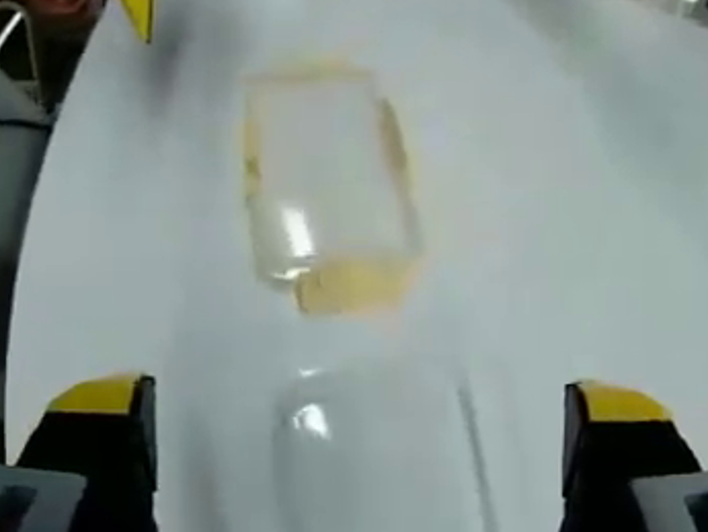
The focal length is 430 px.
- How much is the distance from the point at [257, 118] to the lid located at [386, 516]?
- 27.8 cm.
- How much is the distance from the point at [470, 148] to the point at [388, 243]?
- 10.8 cm.
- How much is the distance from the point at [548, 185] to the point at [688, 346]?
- 18.0 cm.
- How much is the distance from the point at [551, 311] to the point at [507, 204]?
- 8.4 cm.
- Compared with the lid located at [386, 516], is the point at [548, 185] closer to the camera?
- No.
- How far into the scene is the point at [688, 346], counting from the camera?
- 26.9 cm.
